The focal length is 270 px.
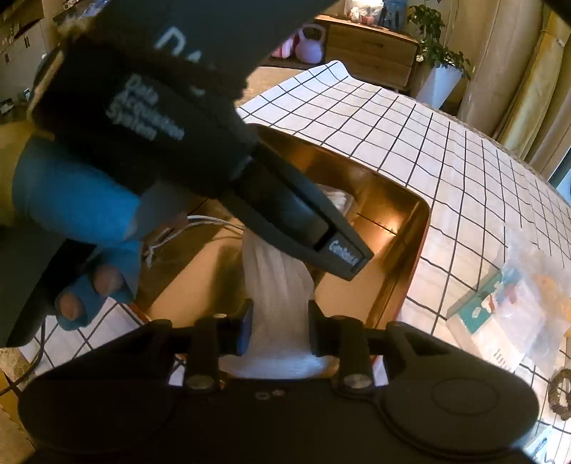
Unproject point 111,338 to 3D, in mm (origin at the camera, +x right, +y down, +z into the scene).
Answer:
(-132, 74, 166)

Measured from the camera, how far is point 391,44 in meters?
1.06

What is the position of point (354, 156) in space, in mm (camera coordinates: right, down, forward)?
(88, -104, 298)

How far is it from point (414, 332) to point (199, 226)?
0.20 m

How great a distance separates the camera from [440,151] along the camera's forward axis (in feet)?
1.08

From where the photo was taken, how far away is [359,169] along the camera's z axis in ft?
0.65

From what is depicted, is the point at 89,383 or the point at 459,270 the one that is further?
the point at 459,270

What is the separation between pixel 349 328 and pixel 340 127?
0.32 m

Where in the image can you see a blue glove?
(79,200)

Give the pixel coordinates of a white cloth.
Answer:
(275, 282)

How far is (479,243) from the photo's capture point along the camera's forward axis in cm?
23.5

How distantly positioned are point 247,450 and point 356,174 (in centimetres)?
20.3

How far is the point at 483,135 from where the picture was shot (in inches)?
15.59

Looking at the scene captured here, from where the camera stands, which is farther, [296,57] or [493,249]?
[296,57]

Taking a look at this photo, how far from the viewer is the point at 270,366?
0.11m

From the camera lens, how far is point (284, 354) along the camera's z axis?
11.2 centimetres

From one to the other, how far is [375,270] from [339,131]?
0.682 ft

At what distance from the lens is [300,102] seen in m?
0.37

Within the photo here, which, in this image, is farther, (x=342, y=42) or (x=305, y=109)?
(x=342, y=42)
